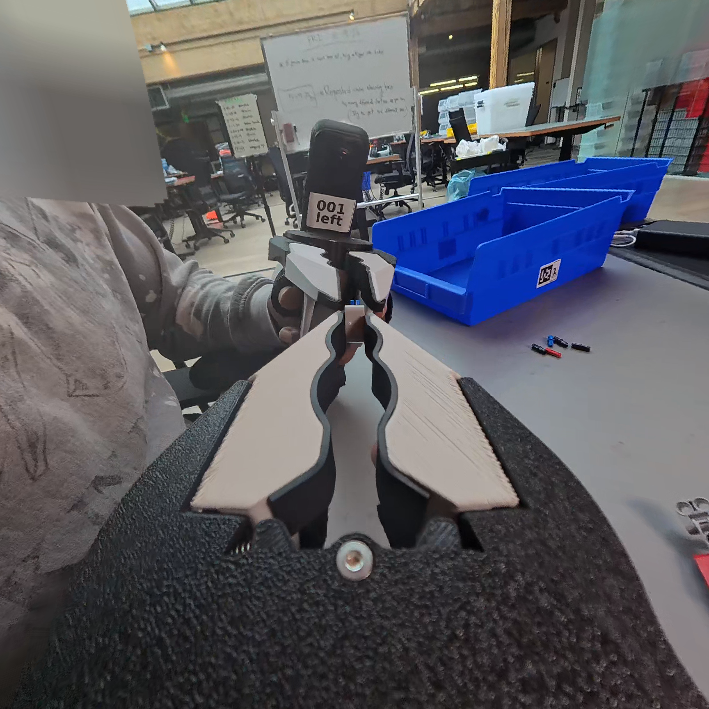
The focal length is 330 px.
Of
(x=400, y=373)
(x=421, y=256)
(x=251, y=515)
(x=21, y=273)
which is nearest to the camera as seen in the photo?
(x=251, y=515)

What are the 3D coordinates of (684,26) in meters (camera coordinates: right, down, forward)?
(3.615, -3.601, 3.501)

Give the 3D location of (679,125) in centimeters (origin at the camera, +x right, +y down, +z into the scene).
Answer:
(387.0, -273.1, 382.9)

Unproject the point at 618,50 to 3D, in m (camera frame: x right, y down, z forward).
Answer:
(3.463, -3.983, 4.197)

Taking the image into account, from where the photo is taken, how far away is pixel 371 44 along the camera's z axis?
198.1 cm

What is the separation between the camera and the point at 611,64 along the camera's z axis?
14.245 feet

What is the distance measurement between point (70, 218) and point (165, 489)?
30.1cm

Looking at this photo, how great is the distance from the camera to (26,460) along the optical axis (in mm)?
172

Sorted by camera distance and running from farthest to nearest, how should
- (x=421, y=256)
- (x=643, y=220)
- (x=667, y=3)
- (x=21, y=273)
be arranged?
(x=667, y=3) → (x=643, y=220) → (x=421, y=256) → (x=21, y=273)

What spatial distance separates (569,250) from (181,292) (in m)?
0.49

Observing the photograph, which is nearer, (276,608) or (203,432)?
(276,608)

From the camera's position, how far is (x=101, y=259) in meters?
0.28

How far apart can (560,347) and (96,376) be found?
15.86 inches

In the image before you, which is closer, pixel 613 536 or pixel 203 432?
pixel 613 536

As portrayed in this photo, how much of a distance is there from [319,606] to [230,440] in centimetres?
4.1

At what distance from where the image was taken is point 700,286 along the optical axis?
39.4cm

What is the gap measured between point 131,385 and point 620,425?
14.69 inches

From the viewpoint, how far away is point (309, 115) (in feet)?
6.99

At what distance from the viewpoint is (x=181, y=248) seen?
14.452 feet

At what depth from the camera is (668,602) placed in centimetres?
16.0

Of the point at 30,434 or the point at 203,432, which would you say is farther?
the point at 30,434

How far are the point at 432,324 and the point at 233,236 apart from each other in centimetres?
488.5

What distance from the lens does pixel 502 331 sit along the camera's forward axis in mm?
382
